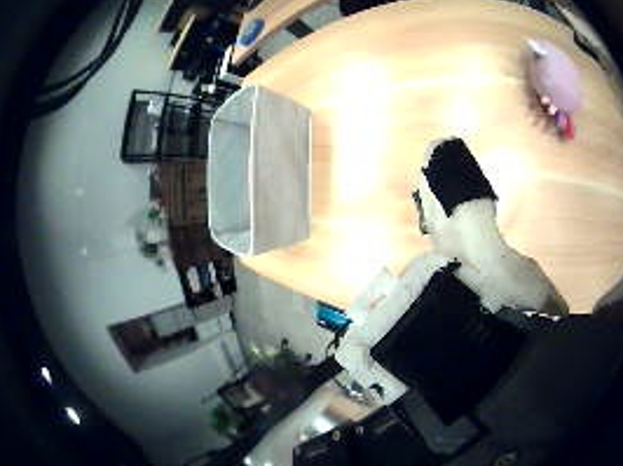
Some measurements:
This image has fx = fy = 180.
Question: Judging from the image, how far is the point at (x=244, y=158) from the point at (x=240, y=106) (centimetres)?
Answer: roughly 16.1 cm

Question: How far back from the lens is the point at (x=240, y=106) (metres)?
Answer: roughly 0.349 m

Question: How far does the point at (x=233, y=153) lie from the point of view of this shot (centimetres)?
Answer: roughly 45.8 cm

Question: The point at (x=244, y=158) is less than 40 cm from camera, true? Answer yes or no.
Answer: no

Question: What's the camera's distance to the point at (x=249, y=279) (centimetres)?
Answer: roughly 234.7 cm

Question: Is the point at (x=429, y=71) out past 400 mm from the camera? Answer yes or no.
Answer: no

